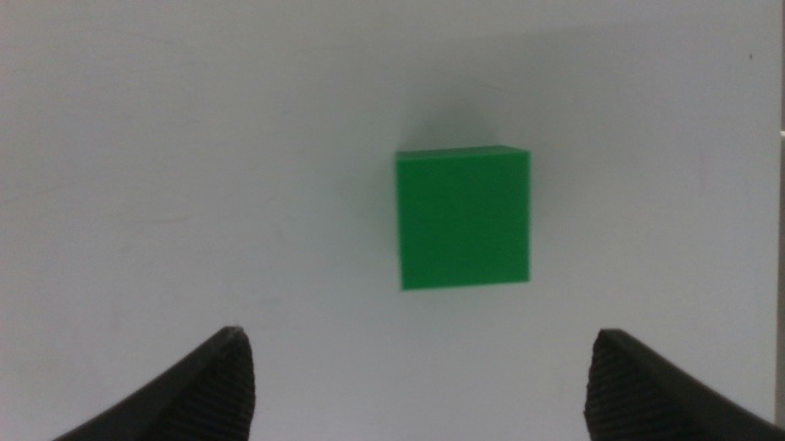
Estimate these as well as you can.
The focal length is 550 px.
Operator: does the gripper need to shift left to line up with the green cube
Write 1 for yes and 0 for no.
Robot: 0
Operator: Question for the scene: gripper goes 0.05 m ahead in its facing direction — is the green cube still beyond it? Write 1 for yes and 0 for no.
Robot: 1
